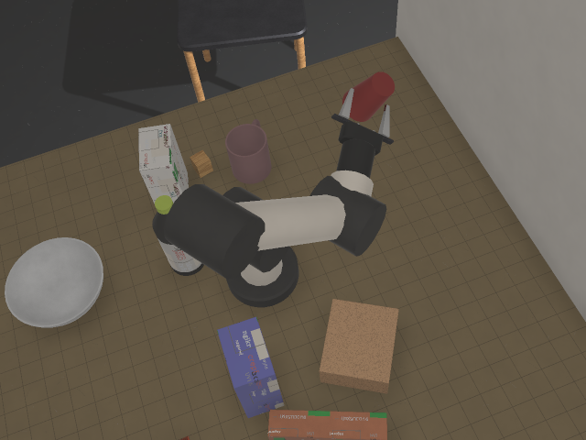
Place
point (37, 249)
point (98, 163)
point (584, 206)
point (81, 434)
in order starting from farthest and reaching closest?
point (98, 163) → point (37, 249) → point (81, 434) → point (584, 206)

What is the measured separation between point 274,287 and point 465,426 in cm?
40.3

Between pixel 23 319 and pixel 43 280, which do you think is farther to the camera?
pixel 43 280

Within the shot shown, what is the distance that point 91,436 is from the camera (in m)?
1.162

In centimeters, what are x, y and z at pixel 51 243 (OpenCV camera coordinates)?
(-46.0, 4.5, 130.4)

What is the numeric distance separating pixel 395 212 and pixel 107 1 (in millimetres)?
2262

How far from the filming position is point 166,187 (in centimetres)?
129.9

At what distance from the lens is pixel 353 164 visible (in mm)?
1226

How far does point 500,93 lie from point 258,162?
473 mm

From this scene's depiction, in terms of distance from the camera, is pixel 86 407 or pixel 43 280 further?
pixel 43 280

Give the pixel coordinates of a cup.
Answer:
(370,95)

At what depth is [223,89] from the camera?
2.774 m

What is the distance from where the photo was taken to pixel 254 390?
41.43 inches

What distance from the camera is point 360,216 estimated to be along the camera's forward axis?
3.803 ft

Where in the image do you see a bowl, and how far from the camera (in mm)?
[54,282], 1317 mm

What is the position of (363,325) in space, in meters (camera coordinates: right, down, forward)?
(0.121, 0.180, 1.167)

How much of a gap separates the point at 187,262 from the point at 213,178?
231mm

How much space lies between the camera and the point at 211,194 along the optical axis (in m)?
1.024

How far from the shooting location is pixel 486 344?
3.922 ft
